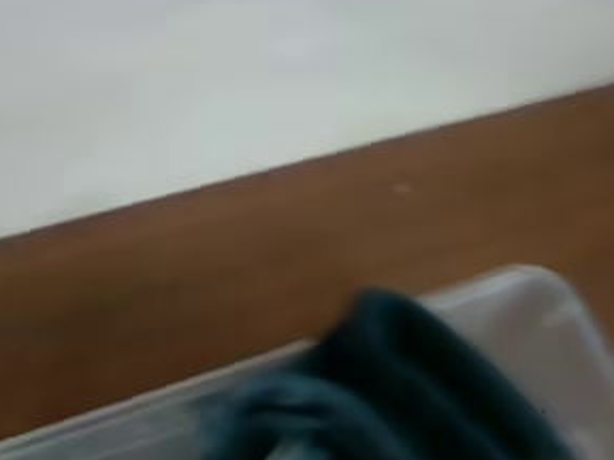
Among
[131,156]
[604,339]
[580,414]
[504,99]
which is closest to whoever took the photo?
[580,414]

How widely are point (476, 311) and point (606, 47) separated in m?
0.34

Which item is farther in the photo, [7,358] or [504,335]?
[7,358]

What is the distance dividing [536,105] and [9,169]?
18.01 inches

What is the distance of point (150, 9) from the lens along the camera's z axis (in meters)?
0.38

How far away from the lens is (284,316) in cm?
51.6

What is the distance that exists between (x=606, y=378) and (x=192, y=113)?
0.30m

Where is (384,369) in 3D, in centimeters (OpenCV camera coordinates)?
(3.3, 5.9, 29.4)

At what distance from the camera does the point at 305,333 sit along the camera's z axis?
51.1cm

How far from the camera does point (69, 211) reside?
519 millimetres

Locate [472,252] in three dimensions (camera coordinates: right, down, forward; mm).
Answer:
(131, 18, 563)

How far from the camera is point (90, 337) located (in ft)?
1.60

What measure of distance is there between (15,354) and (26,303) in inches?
1.54

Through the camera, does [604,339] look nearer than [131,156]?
No

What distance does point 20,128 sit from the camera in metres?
0.42

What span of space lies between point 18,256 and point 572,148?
47.6cm

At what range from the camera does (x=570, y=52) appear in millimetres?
598

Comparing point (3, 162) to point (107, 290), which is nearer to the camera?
point (3, 162)

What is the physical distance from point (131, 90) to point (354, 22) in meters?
0.15

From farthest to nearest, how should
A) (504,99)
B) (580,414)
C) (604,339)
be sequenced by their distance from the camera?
(504,99) > (604,339) > (580,414)

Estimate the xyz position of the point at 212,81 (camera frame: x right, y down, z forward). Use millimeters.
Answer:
(-63, -96, 453)

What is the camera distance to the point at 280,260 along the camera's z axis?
0.54m

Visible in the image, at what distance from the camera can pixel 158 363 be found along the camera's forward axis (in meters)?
0.49
